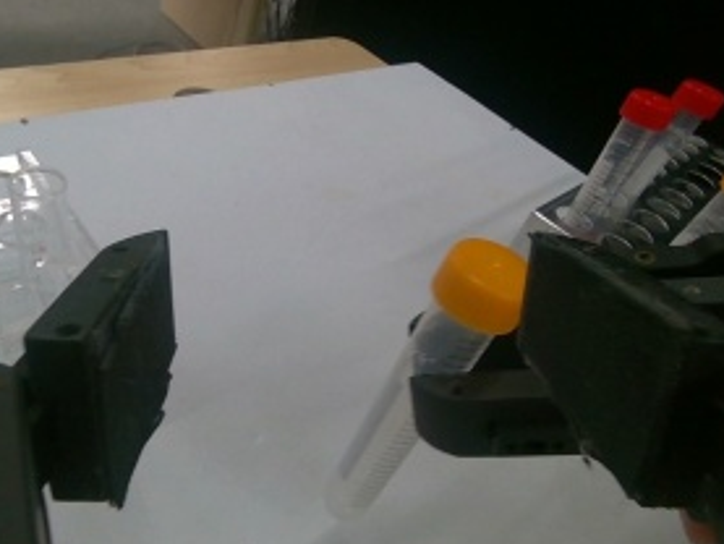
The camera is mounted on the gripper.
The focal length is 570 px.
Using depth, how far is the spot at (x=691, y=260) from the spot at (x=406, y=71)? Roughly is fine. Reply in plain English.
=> The real-world distance between the spot at (x=691, y=260) and the spot at (x=406, y=71) is approximately 45 cm.
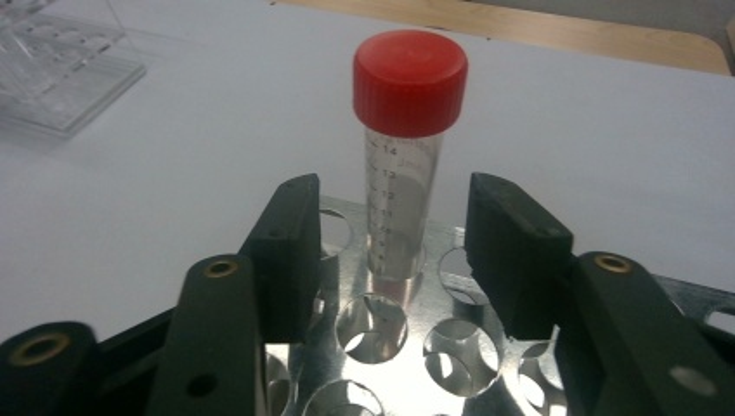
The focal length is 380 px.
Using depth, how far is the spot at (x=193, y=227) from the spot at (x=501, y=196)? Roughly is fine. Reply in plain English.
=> The real-world distance between the spot at (x=193, y=227) and the spot at (x=501, y=196) is approximately 17 cm.
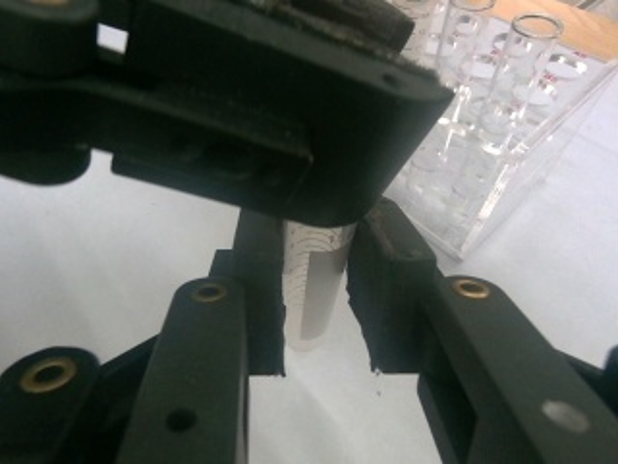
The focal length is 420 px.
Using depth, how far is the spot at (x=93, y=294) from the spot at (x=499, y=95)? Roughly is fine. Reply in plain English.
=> The real-world distance between the spot at (x=93, y=294) and the spot at (x=499, y=95) is approximately 20 cm.
